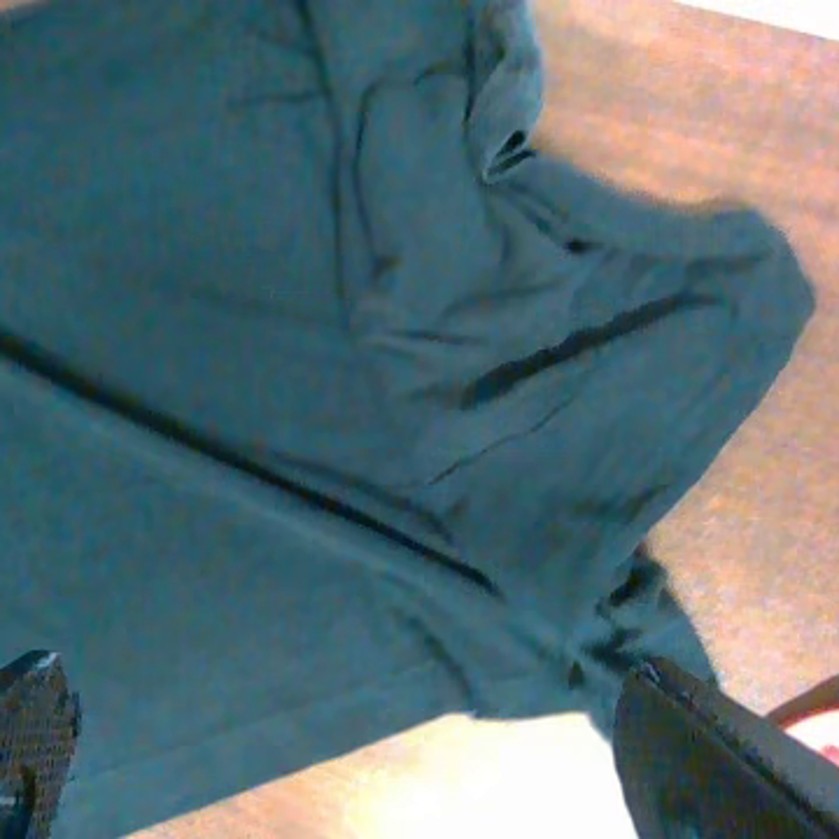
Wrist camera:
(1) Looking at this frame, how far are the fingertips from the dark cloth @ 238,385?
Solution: 358 millimeters
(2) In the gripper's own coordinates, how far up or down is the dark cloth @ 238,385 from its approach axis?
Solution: 96 millimeters down
